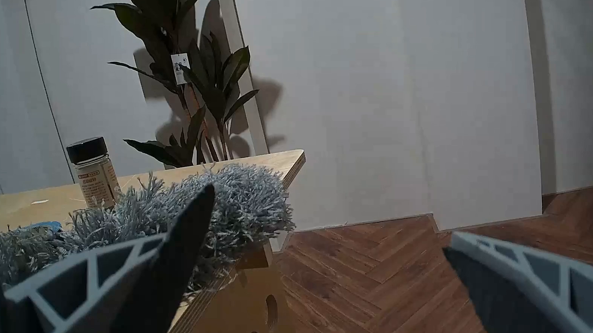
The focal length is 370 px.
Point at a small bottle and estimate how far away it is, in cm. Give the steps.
Position in the image: (89, 157)
Endpoints: (77, 179), (113, 168)
Size in the image = √((113 − 77)² + (179 − 168)²) = 38 px
True size ≈ 4.0 cm
Depth = focal length × true size ÷ size in the image = 370 × 4.0 ÷ 38 = 38.9 cm
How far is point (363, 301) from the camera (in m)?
1.334
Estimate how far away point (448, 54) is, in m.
1.543
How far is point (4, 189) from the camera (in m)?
1.997
